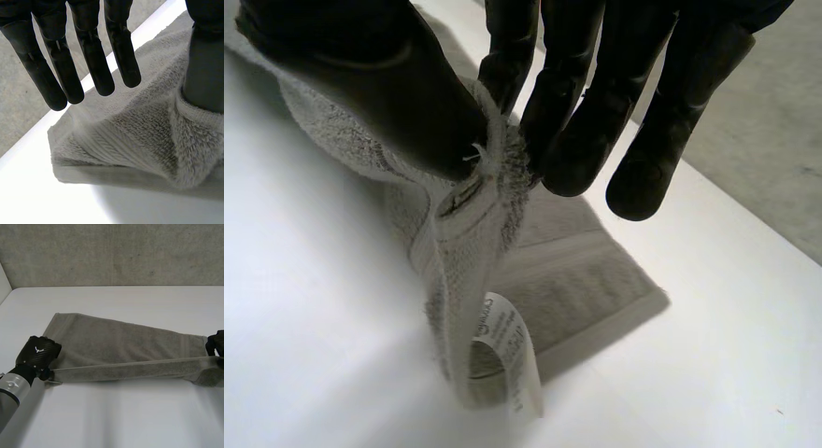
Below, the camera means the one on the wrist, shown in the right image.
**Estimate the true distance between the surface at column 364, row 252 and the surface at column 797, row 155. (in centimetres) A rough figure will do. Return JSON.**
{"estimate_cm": 67}

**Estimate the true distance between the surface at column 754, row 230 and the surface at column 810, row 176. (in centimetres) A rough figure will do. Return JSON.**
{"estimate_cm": 13}

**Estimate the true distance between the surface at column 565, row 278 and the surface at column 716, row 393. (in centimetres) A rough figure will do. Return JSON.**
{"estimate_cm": 16}

